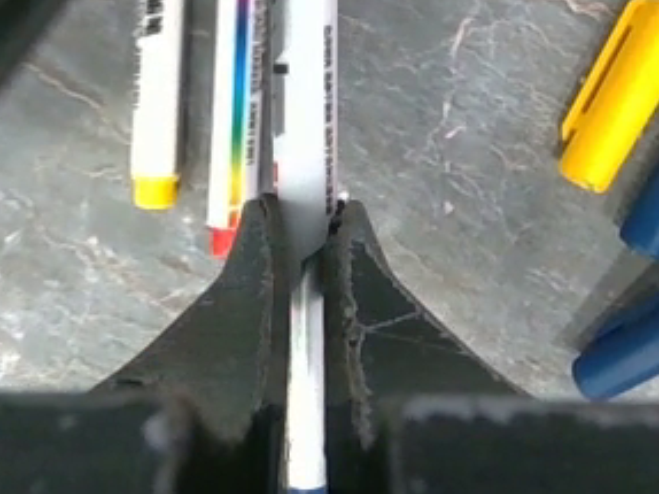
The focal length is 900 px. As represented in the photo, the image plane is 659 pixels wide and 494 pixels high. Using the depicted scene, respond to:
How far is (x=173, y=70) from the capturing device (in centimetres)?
18.5

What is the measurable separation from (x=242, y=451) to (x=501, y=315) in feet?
0.537

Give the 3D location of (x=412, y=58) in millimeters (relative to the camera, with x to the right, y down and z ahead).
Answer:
(17, -40, 186)

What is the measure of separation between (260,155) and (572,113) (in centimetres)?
6.6

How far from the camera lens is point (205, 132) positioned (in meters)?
0.197

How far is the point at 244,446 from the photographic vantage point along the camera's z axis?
0.044 metres

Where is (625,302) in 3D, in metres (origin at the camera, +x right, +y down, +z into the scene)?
(0.064, 0.012, 0.197)

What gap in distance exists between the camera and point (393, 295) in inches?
4.10

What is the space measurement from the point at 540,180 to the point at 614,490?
16.2 cm

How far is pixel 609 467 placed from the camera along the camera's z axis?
1.36 inches

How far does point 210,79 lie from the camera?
19.2 cm

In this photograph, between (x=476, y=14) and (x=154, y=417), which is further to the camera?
(x=476, y=14)

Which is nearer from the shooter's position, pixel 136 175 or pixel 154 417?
pixel 154 417

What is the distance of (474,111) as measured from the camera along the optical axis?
188mm

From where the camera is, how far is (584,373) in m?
0.195

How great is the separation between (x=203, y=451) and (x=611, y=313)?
17.3 centimetres

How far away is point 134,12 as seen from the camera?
0.191 meters

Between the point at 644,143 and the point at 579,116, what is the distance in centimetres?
1.5

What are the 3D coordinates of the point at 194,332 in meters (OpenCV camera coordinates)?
(-0.014, 0.008, 0.093)
